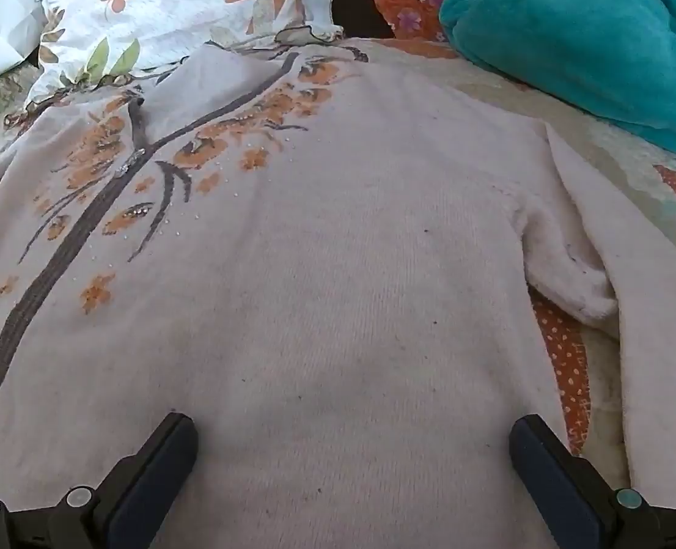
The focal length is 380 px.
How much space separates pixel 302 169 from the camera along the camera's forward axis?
0.172 metres

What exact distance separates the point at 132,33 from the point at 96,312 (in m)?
0.377

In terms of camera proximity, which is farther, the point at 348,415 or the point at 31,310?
the point at 31,310

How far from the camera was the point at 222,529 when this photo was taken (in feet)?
0.259

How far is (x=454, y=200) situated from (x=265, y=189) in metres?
0.083

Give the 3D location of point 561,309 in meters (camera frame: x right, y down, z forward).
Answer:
(0.089, 0.013, 0.131)

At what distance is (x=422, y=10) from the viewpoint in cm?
37.8

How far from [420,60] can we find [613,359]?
0.963ft

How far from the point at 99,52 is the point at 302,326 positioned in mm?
451

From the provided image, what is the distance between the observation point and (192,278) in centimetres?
13.1

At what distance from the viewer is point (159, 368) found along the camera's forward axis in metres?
0.108

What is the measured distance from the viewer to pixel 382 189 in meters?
0.160

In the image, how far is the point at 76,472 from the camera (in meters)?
0.084

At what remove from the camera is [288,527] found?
0.079 m

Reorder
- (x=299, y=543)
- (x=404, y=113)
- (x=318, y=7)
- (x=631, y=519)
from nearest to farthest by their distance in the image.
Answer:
1. (x=631, y=519)
2. (x=299, y=543)
3. (x=404, y=113)
4. (x=318, y=7)

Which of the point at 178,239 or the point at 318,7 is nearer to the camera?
the point at 178,239

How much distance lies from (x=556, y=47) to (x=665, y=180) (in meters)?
0.132

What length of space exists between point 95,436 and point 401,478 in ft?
0.311

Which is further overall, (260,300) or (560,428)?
(260,300)

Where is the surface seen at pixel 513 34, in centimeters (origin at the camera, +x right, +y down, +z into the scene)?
(13.8, -20.0, 23.5)

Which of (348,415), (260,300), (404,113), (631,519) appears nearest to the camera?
(631,519)

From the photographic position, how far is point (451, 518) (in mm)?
79

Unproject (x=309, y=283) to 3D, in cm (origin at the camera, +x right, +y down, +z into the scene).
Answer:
(-1.0, 0.3, 12.6)
